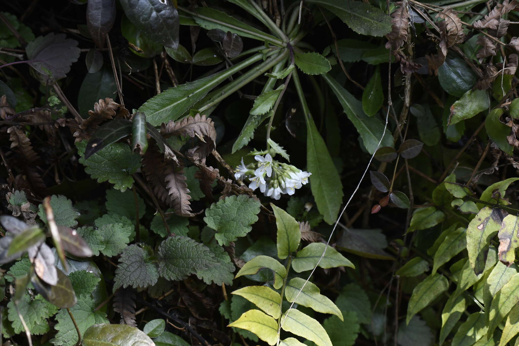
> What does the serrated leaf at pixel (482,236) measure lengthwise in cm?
I'd guess 5.4 centimeters.
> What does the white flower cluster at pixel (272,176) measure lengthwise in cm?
I'd guess 6.3 centimeters.
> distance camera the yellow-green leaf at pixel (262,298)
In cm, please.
Roughly 36.8 centimeters.
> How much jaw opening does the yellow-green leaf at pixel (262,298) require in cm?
Roughly 1.8 centimeters.
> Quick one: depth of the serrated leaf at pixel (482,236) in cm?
About 37.5 centimeters from the camera.
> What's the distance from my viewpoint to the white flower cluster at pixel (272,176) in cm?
39.9 centimeters.
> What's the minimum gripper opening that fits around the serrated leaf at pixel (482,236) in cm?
My estimate is 2.1 centimeters.
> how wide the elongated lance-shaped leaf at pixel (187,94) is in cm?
It measures about 2.0 centimeters.
